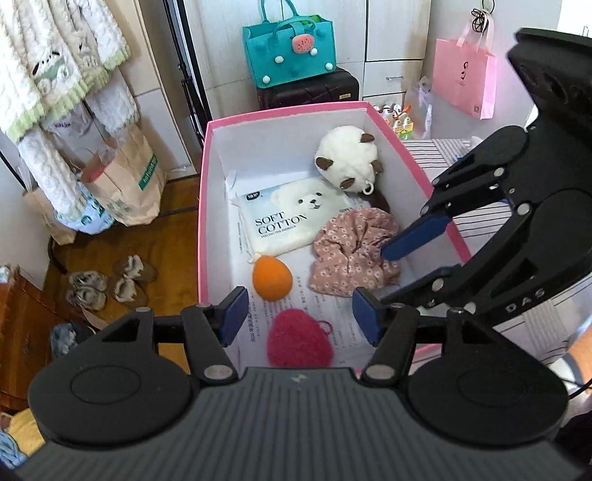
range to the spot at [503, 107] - 72.8 cm
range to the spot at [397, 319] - 9.4 cm
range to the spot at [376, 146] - 31.5 cm
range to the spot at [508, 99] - 68.9 cm
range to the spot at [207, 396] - 4.8 cm
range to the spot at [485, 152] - 15.5 cm
